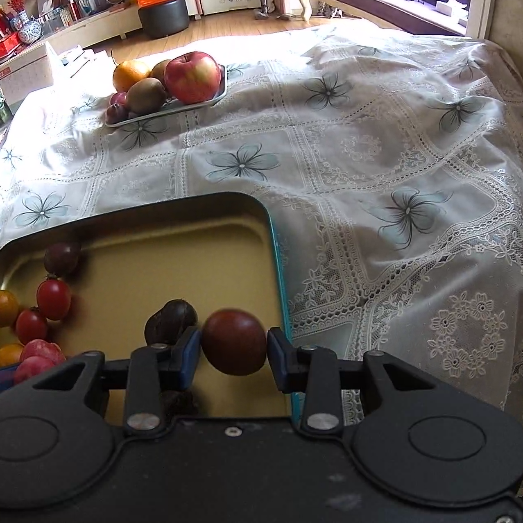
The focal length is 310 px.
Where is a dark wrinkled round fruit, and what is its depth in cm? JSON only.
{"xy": [232, 338], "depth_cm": 12.7}
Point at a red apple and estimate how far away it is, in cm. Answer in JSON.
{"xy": [191, 76], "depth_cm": 33.8}
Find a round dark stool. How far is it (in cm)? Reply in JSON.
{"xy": [164, 19], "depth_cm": 178.6}
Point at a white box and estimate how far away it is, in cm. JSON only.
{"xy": [37, 69], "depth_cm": 69.2}
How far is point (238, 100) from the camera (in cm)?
37.6
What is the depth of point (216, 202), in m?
0.257
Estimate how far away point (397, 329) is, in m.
0.147
